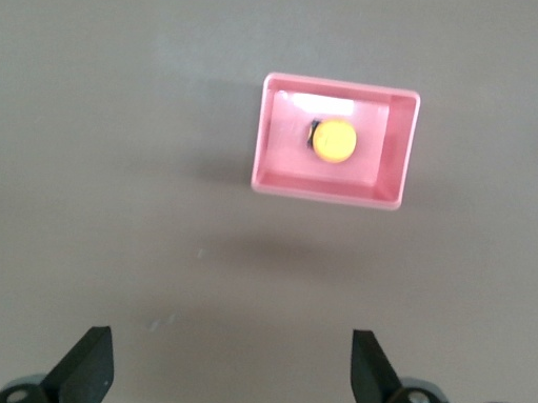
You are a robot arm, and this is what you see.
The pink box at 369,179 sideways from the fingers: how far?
Should be 13.2 centimeters to the right.
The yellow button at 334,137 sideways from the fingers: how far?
Should be 7.6 centimeters to the right.
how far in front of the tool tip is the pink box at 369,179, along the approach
Still 29.7 centimeters.
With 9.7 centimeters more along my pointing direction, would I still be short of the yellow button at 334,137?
yep
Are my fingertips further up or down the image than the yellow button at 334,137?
The fingertips are further down in the image.
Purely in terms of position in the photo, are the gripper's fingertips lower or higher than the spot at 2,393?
The gripper's fingertips are higher in the photo.
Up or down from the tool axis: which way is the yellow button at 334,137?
It's up in the gripper's frame.
